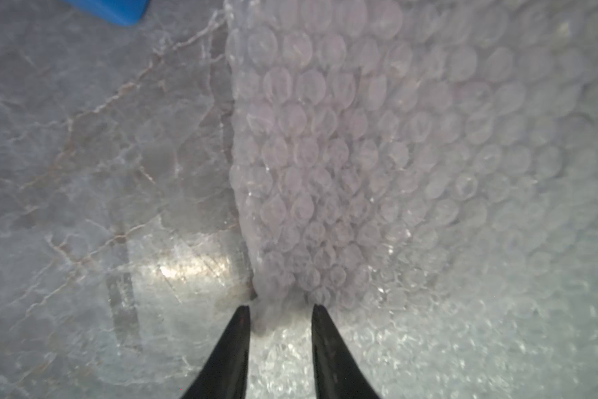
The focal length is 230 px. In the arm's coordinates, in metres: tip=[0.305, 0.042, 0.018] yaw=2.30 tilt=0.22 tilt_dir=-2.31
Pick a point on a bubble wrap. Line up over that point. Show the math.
Bubble wrap: pixel (417, 174)
Going straight down, the gripper lands at: (280, 314)
Gap right in the picture ≈ 0.051 m
Gap up in the picture ≈ 0.057 m
Picture right, in the arm's axes = (cos(yaw), sin(yaw)) = (cos(2.30), sin(2.30)) = (-0.666, 0.746)
Picture up, in the arm's axes = (-sin(yaw), cos(yaw)) = (-0.746, -0.666)
Move = gap right × picture right + gap up × picture up = 0.051 × (-0.666, 0.746) + 0.057 × (-0.746, -0.666) = (-0.076, 0.000) m
New position = tip + move = (0.305, 0.042) + (-0.076, 0.000) = (0.229, 0.042) m
Distance to move = √((-0.076)² + 0.000²) = 0.076 m
Lined up already (within 0.02 m)? 0.076 ≥ 0.02, so no
